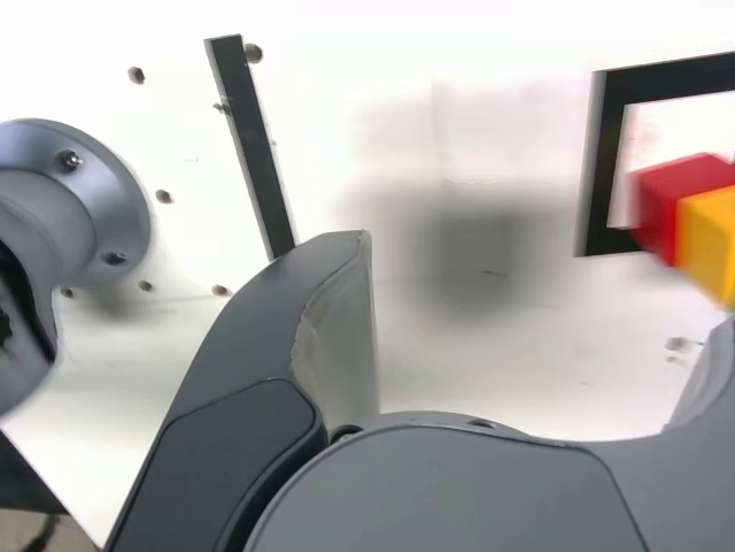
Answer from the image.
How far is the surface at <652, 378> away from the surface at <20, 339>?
The distance is about 39.2 cm.
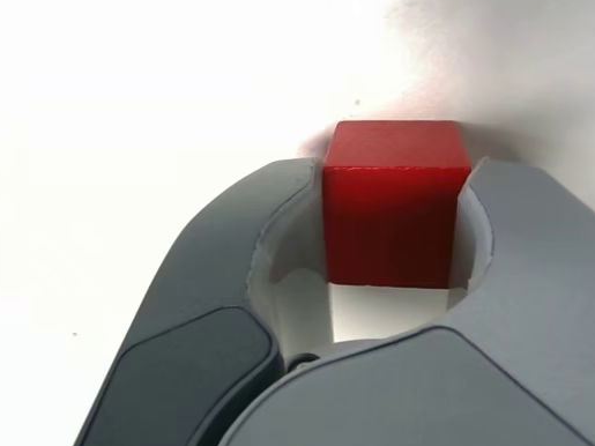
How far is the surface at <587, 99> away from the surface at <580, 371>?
The distance is about 11.3 cm.
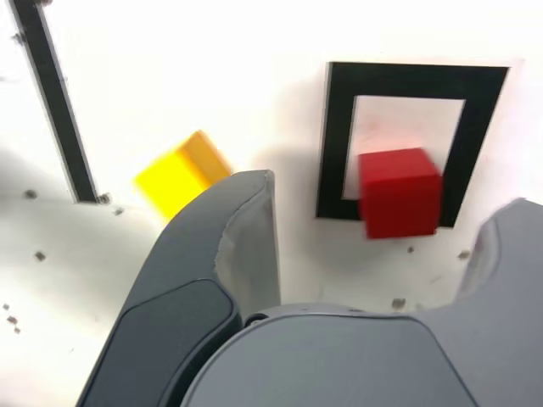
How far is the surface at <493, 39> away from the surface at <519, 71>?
The distance is about 2.4 cm.
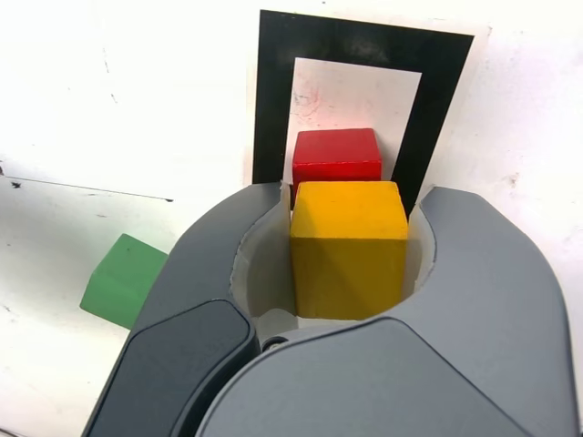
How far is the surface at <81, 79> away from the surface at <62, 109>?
The distance is about 2.3 cm.
